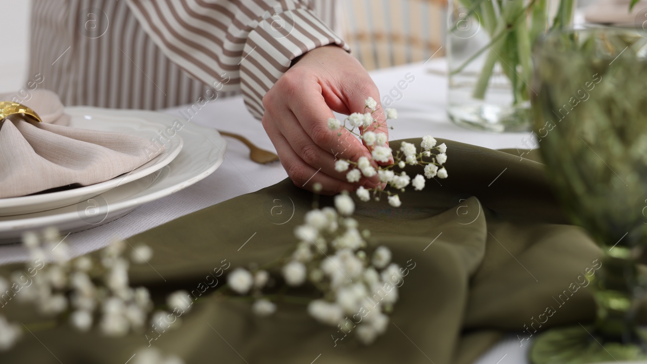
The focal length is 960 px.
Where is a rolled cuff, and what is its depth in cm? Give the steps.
Pixel: (279, 51)
Edge pixels: (241, 89), (316, 14)
Size in the image = sqrt((316 - 241)^2 + (89 - 14)^2) = 106 px
True size: about 9.4 cm
Distance from the camera = focal length * true size / size in the image = 960 * 9.4 / 106 = 85.1 cm
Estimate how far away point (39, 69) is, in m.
1.309
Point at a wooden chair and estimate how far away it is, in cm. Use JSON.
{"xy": [392, 18], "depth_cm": 252.1}
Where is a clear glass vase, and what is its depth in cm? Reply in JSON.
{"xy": [499, 40], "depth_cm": 92.6}
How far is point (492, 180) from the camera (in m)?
0.716
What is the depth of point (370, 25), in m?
2.532
